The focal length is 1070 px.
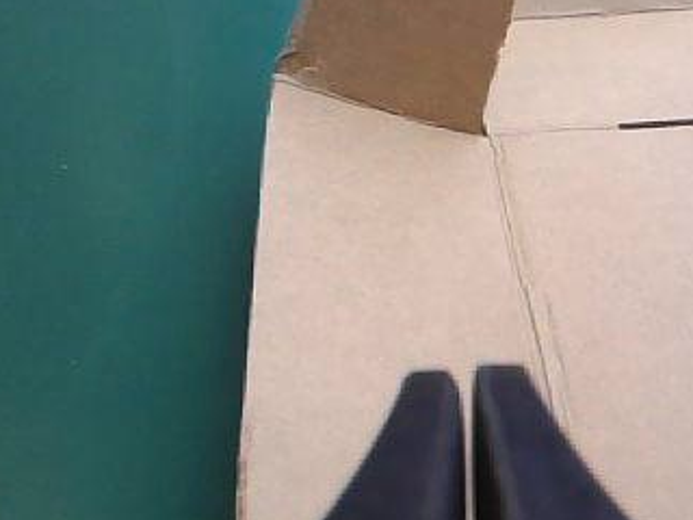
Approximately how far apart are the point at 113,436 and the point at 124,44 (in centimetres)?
25.0

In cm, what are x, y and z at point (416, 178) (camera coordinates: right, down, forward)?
(2.8, -3.3, 42.8)

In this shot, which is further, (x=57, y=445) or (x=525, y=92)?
(x=525, y=92)

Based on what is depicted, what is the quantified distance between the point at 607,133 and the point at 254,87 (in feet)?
0.550

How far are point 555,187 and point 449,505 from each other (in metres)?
0.362

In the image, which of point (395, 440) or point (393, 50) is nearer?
point (395, 440)

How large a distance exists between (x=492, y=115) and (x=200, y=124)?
0.434 feet

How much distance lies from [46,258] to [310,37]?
13.4cm

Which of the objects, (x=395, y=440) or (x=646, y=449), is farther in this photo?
(x=646, y=449)

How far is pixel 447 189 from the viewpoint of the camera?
427 mm

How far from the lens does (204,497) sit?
342 mm

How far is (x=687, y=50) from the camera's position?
0.512 meters

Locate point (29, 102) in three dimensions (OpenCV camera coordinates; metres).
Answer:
(-0.146, -0.074, 0.512)

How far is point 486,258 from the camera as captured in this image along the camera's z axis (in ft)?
1.318

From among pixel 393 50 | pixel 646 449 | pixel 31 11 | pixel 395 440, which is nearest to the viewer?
pixel 395 440

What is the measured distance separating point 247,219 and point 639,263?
0.156m

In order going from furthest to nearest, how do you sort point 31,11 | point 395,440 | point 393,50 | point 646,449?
1. point 31,11
2. point 393,50
3. point 646,449
4. point 395,440

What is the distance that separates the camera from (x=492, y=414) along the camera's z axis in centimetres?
10.4

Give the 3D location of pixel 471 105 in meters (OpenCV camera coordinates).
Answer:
(0.053, -0.066, 0.451)

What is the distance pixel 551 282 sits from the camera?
1.306ft

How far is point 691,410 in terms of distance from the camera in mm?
349

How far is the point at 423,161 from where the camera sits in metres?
0.437

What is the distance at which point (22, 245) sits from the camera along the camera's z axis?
1.428ft
